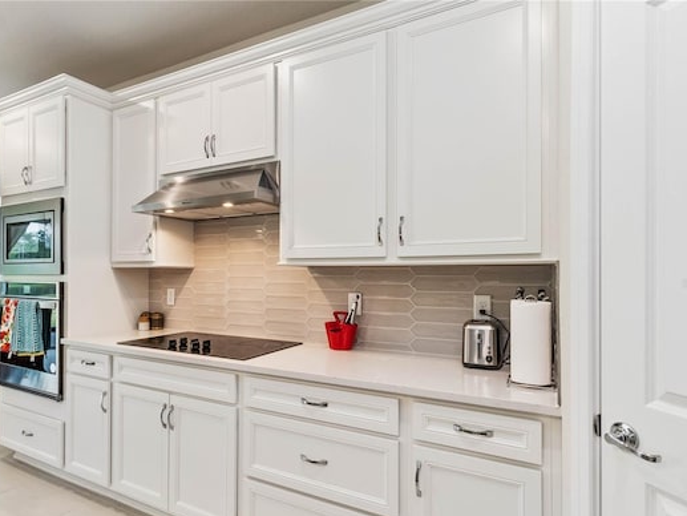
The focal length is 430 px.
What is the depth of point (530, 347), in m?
1.535
